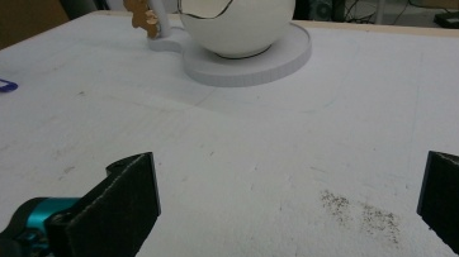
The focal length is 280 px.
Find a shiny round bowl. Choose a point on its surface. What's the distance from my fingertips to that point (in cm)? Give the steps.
Where the fingertips would meet: at (280, 167), depth ≈ 11.2 cm
Shiny round bowl: at (235, 27), depth ≈ 27.6 cm
Forward = object depth − fingertip depth = 27.6 − 11.2 = 16.4 cm
Right of the fingertips ≈ -3.2 cm
Down from the fingertips ≈ -13.2 cm
Distance = √(forward² + right² + down²) = √(16.4² + (-3.2)² + (-13.2)²) = 21.3 cm
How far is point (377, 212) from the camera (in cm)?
17.6
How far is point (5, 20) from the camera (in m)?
1.390
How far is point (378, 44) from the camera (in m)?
0.342
